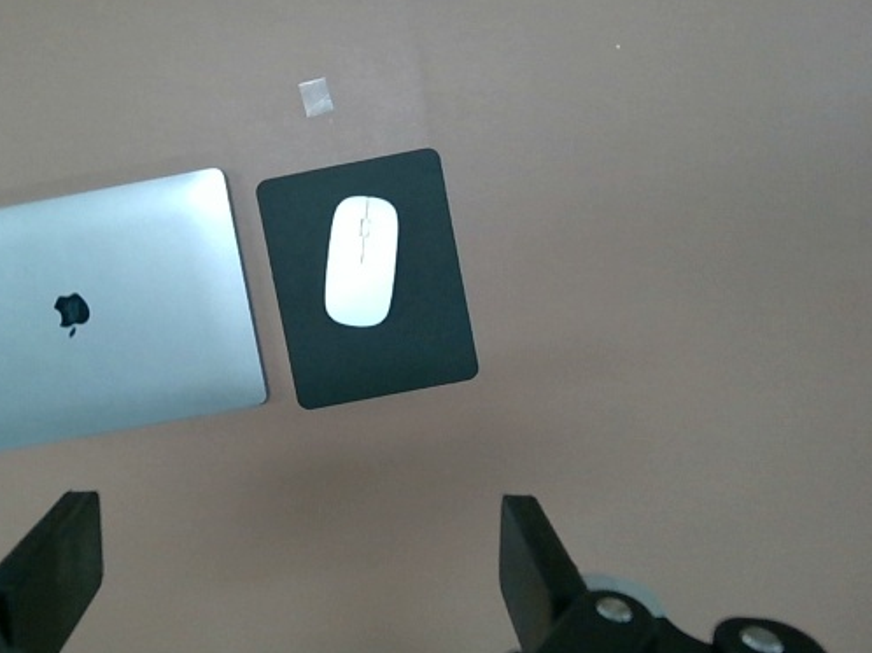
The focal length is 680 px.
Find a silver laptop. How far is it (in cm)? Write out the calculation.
Location: (77, 315)
Opposite edges: (55, 197), (99, 433)
Size in the image = √((99 − 55)² + (433 − 197)²) = 240 px
True size ≈ 21.2 cm
Distance from the camera = focal length × true size ÷ size in the image = 680 × 21.2 ÷ 240 = 60.1 cm
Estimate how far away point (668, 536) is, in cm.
60.5
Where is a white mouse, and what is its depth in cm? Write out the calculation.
Location: (365, 221)
Opposite edges: (356, 326), (367, 196)
Size in the image = √((367 − 356)² + (326 − 196)²) = 130 px
True size ≈ 11.4 cm
Distance from the camera = focal length × true size ÷ size in the image = 680 × 11.4 ÷ 130 = 59.6 cm
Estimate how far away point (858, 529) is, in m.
0.60
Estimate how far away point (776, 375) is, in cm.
59.5
